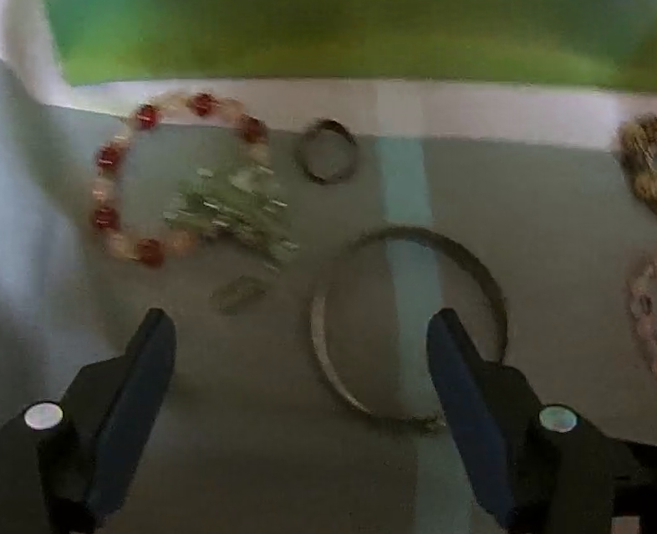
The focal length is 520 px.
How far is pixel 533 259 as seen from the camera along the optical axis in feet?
0.526

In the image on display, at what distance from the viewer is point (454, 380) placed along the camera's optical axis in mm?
101

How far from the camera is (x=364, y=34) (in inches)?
5.94

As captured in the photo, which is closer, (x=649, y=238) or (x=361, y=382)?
(x=361, y=382)

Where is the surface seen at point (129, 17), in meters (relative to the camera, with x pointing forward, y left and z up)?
(0.129, 0.058, 0.072)

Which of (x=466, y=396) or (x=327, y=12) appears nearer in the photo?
(x=466, y=396)

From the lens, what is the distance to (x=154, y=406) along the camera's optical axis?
0.322ft

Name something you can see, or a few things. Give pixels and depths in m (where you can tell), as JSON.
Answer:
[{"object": "silver brooch", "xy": [232, 206], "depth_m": 0.144}, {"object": "metal bangle", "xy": [406, 324]}, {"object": "green box", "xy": [366, 13], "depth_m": 0.143}, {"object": "small dark ring", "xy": [325, 149]}]

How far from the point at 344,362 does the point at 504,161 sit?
91mm

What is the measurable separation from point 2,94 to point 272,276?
10.1 centimetres

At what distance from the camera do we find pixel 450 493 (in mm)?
130

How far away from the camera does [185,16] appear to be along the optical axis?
0.133 m

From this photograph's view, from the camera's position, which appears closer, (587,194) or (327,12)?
(327,12)

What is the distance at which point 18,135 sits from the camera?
0.129m

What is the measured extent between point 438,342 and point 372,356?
32 millimetres

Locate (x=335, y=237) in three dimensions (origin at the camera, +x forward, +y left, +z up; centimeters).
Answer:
(15.2, -0.2, 0.9)

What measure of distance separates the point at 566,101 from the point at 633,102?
0.143 feet

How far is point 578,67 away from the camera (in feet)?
0.584
